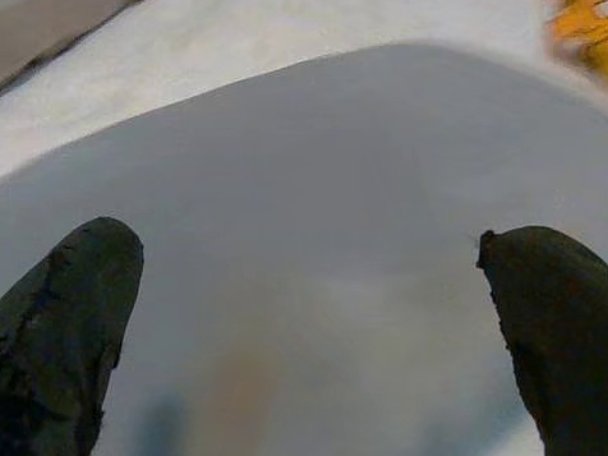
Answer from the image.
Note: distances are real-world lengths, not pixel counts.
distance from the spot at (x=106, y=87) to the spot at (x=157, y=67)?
around 74 mm
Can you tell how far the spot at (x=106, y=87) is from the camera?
around 581 mm
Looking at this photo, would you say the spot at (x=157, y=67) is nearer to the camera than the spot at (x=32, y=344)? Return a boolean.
false
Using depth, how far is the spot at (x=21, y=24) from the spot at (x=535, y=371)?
around 651 mm
